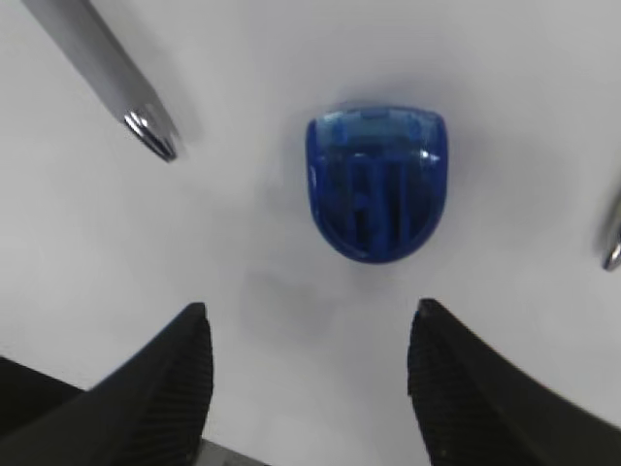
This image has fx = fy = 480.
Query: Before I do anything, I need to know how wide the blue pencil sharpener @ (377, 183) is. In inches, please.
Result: 1.4 inches
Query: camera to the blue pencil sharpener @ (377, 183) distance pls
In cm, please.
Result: 12.5 centimetres
